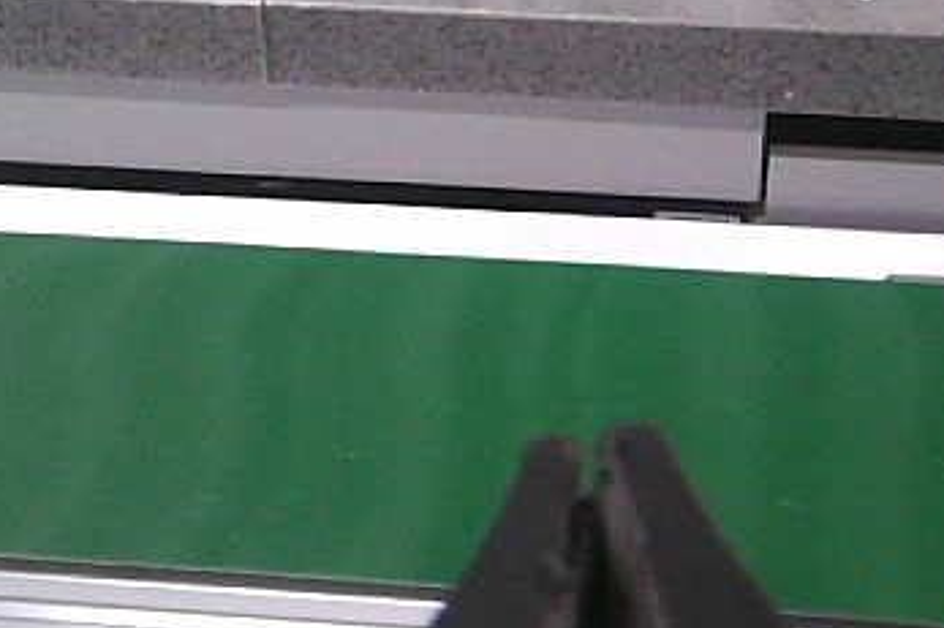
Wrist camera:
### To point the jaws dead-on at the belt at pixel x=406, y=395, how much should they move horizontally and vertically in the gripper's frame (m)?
left: 0.051 m, down: 0.108 m

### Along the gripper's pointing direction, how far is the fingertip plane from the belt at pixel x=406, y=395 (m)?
0.210 m

